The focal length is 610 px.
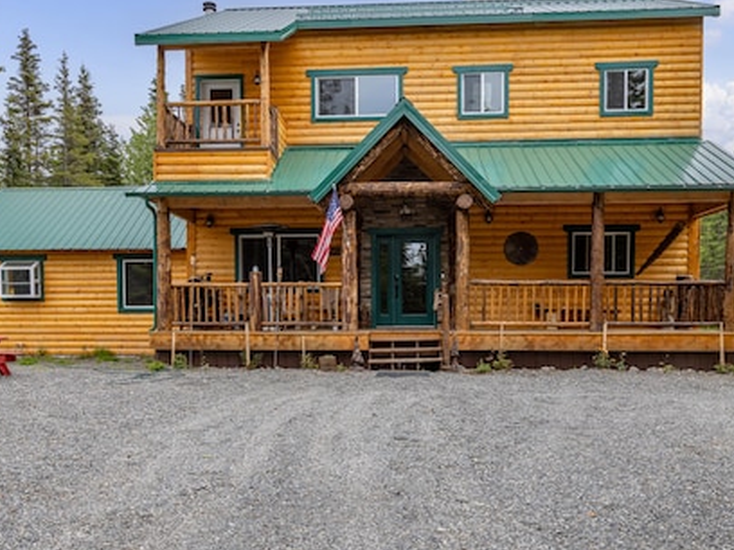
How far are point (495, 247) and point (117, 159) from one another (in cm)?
3142

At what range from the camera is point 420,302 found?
46.5ft

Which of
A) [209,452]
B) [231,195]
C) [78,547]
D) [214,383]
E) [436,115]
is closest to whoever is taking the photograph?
[78,547]

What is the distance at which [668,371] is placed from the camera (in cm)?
1180

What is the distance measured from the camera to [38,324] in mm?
15820

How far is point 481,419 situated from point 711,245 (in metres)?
43.0

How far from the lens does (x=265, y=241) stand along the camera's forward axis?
1470cm

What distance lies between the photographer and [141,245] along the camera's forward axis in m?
15.6

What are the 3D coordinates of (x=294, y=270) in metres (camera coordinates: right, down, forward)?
(-1.75, -0.10, 14.63)

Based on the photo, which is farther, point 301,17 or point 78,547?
point 301,17

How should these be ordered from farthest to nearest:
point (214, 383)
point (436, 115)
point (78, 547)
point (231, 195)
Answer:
point (436, 115)
point (231, 195)
point (214, 383)
point (78, 547)

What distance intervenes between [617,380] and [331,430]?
607 centimetres

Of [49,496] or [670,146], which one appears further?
[670,146]

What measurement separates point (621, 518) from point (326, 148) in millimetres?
11670

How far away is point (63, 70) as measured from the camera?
42.9 meters

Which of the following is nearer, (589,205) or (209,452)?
(209,452)

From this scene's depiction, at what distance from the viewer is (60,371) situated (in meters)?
12.5

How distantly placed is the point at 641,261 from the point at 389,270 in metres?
5.87

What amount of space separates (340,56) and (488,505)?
489 inches

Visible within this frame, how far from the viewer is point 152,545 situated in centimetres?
398

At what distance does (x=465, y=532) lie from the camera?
4.21 metres

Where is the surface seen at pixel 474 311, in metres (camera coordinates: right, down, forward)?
(2.25, 0.79, 13.00)

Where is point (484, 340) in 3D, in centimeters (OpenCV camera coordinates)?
(228, 129, 1197)
